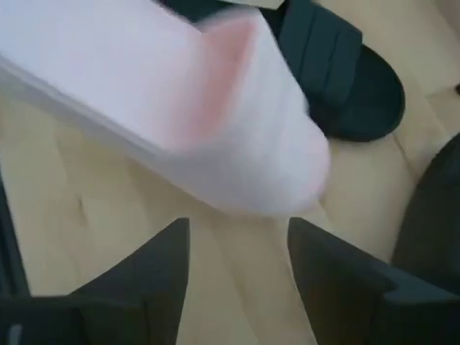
- end effector move to the pink slide @ (x=181, y=91) (L/R, U/D, F/B): Left 3 centimetres, up 4 centimetres and forward 6 centimetres.
